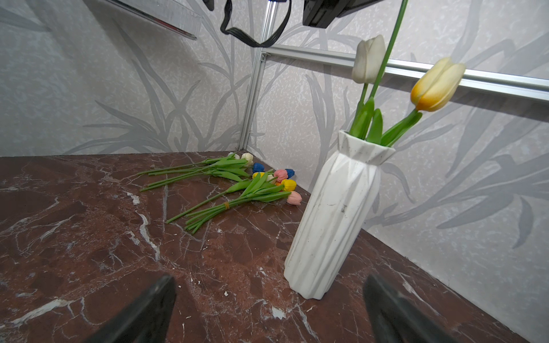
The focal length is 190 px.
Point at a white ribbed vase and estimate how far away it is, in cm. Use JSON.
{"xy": [346, 189], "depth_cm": 24.0}
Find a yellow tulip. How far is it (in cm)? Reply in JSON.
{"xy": [433, 91], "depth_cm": 20.0}
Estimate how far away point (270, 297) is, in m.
0.29
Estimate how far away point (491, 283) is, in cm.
41.2
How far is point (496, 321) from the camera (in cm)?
37.6
